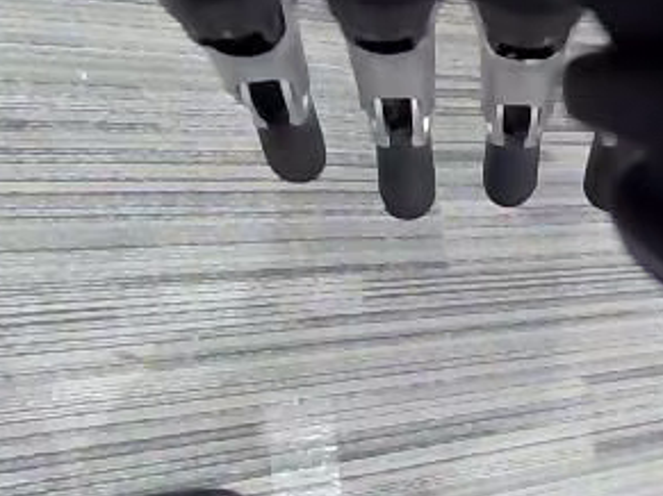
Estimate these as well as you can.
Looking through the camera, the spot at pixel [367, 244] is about 59 centimeters away.
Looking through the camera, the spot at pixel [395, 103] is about 17 centimeters away.
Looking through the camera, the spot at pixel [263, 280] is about 57 centimeters away.
